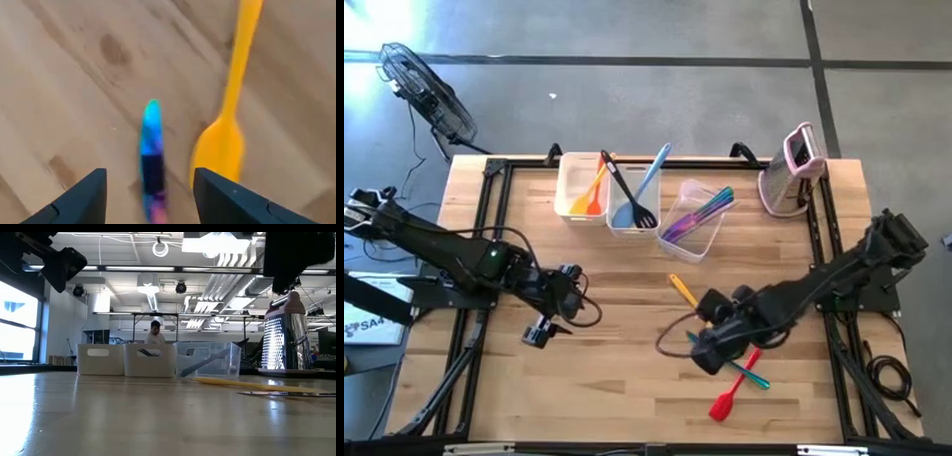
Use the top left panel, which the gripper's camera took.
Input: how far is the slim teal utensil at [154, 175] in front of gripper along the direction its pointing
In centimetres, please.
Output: 11.7 cm
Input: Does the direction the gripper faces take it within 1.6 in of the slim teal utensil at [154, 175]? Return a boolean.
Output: false
